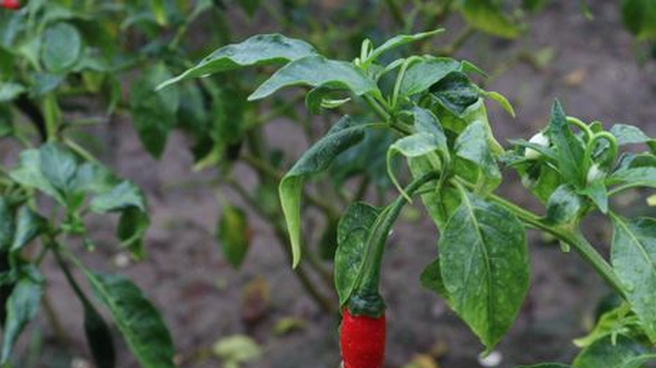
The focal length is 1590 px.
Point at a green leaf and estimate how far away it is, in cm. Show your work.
Location: (484, 267)
Edges: (477, 198), (492, 347)
Apparent size = √((492 - 477)² + (347 - 198)²) = 150 px
Actual size ≈ 6.0 cm
Depth = focal length × actual size / apparent size = 1590 × 6.0 / 150 = 63.6 cm
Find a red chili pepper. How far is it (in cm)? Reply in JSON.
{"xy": [361, 364], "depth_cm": 71.2}
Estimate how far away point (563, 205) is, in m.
0.671
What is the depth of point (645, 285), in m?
0.669
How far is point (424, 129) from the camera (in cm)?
65.1
